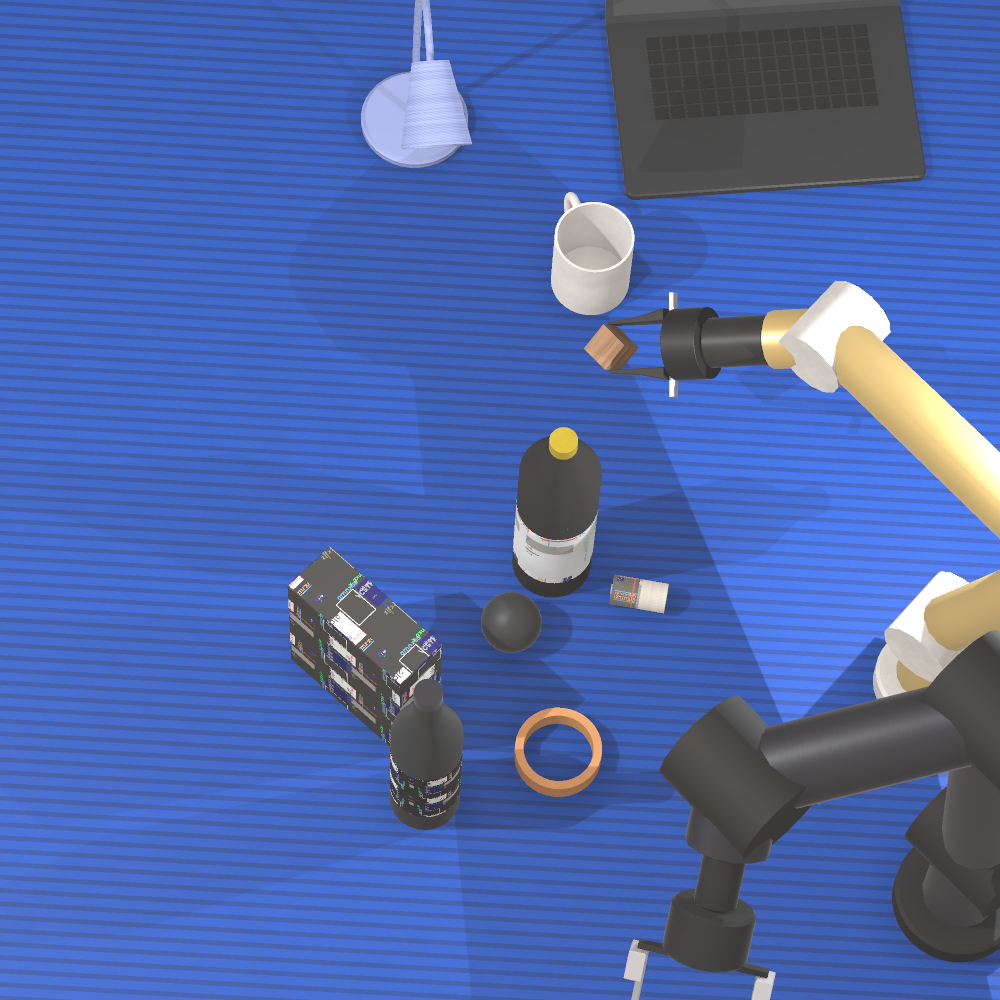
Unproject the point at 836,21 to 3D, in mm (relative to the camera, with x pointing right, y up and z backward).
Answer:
(398, 567, -4715)

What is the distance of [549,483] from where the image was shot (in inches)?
164.44

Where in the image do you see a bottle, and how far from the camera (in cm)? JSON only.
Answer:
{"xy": [426, 759], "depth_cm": 411.0}

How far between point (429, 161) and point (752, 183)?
0.376m

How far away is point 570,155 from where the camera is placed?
4.642 metres

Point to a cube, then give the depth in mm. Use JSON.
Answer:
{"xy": [611, 347], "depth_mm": 4283}

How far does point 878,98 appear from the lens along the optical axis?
4.673 meters

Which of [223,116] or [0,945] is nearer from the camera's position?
[0,945]

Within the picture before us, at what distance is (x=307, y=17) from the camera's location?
4.710 m

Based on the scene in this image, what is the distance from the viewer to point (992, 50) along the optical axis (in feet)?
15.481

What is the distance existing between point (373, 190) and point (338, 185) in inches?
1.62

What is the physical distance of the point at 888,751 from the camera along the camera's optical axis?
143.71 inches

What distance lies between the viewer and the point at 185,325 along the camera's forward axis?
4534 millimetres

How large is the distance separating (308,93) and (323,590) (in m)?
0.751

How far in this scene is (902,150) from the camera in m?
4.644

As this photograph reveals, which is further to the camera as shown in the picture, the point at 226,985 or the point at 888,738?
the point at 226,985

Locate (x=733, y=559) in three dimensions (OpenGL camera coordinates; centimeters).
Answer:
(26.0, -6.6, -443.2)

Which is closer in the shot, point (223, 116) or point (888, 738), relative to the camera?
point (888, 738)

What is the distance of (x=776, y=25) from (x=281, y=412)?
0.769 m
